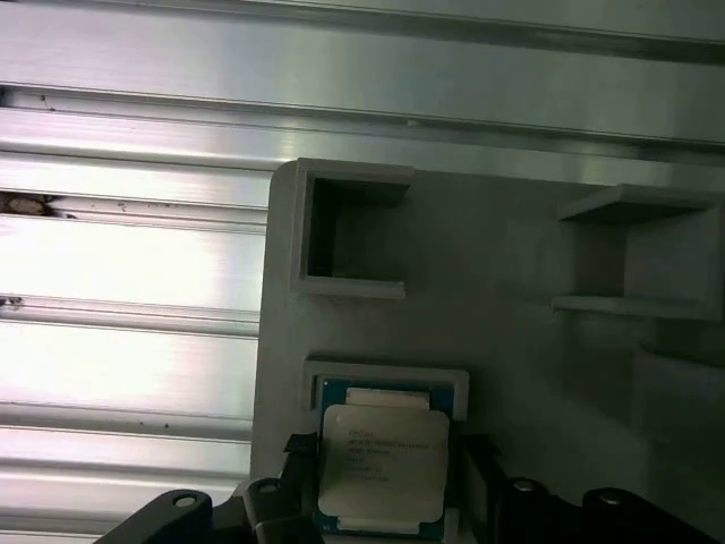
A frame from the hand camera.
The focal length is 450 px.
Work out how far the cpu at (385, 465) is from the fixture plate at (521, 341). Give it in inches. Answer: I get 3 inches.
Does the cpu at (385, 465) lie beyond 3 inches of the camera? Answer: yes
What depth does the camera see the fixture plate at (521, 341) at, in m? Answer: Around 0.17 metres.
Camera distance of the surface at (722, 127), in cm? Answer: Its depth is about 18 centimetres.
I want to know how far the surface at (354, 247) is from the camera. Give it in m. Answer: 0.17 metres.
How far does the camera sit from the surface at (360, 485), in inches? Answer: The surface at (360, 485) sits about 6 inches away.
